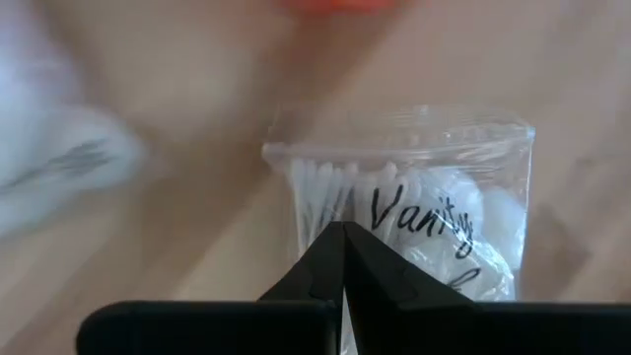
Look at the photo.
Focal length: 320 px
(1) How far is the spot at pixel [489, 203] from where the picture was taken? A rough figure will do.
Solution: 126 mm
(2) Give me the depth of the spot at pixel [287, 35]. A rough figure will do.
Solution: 105 mm
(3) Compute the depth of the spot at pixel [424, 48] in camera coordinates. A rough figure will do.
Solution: 112 mm
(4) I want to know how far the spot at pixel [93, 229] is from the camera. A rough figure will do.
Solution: 104 mm
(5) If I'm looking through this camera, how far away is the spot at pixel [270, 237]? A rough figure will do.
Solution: 114 mm
